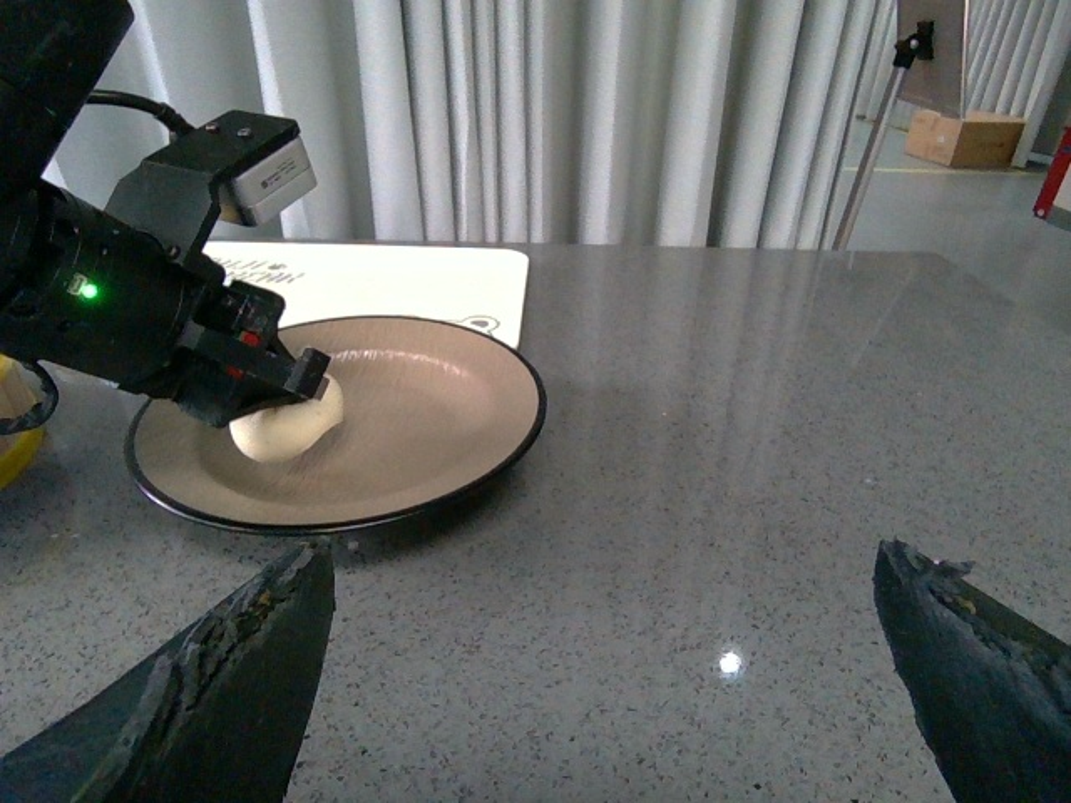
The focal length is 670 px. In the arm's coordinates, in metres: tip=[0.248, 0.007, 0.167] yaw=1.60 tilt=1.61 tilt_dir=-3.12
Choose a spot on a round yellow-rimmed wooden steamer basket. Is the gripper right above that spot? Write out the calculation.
Round yellow-rimmed wooden steamer basket: pixel (17, 397)
Going straight down, the gripper lands: below the picture
Error right in the picture ~ -0.324 m
Error up in the picture ~ 0.279 m
Picture right, in the arm's axes = (cos(yaw), sin(yaw)) = (cos(1.60), sin(1.60)) = (-0.029, 1.000)
Picture up, in the arm's axes = (-sin(yaw), cos(yaw)) = (-1.000, -0.029)
Move = error right * picture right + error up * picture up = -0.324 * (-0.029, 1.000) + 0.279 * (-1.000, -0.029) = (-0.270, -0.332) m
New position = tip + move = (0.248, 0.007) + (-0.270, -0.332) = (-0.022, -0.325) m
Length of the move = sqrt((-0.270)**2 + (-0.332)**2) = 0.428 m
Lined up (within 0.02 m)? 0.428 >= 0.02, so no
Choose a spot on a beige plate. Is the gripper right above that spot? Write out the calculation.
Beige plate: pixel (444, 402)
Going straight down, the gripper lands: below the picture
Error right in the picture ~ -0.068 m
Error up in the picture ~ 0.300 m
Picture right, in the arm's axes = (cos(yaw), sin(yaw)) = (cos(1.60), sin(1.60)) = (-0.029, 1.000)
Picture up, in the arm's axes = (-sin(yaw), cos(yaw)) = (-1.000, -0.029)
Move = error right * picture right + error up * picture up = -0.068 * (-0.029, 1.000) + 0.300 * (-1.000, -0.029) = (-0.298, -0.077) m
New position = tip + move = (0.248, 0.007) + (-0.298, -0.077) = (-0.050, -0.070) m
Length of the move = sqrt((-0.298)**2 + (-0.077)**2) = 0.308 m
Lined up (within 0.02 m)? 0.308 >= 0.02, so no
